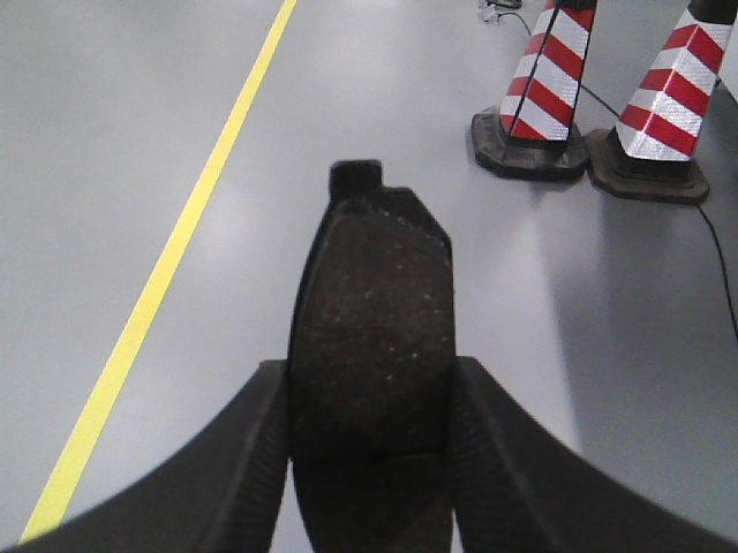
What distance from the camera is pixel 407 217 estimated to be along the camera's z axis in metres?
0.13

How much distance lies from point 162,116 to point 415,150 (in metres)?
0.86

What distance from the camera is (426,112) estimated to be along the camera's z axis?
2.06 m

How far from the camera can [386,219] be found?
0.13 m

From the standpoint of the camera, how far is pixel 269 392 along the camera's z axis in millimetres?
114

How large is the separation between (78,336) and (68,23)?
66.04 inches

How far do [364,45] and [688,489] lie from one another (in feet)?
6.47

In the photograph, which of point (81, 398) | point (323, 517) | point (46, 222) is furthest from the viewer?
point (46, 222)

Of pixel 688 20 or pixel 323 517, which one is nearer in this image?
pixel 323 517

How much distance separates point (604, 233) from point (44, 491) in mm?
1498

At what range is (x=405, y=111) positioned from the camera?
2.06 meters

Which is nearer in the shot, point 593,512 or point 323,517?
point 593,512

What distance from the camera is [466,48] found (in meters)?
2.46

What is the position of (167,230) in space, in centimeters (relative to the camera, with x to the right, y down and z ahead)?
(-53.6, -7.3, 154.3)

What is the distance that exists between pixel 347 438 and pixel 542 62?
1724mm

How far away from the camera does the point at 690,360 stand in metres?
1.36

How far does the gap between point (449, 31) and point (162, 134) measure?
1398 millimetres

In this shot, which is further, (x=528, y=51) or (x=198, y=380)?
(x=528, y=51)

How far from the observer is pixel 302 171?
5.791 ft

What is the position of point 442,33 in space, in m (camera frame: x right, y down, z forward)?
(0.336, -0.999, 2.545)

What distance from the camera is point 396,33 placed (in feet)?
8.25

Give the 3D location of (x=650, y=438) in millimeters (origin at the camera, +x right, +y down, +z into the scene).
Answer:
(598, 380, 1207)

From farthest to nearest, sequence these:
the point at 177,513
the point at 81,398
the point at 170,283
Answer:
the point at 170,283
the point at 81,398
the point at 177,513
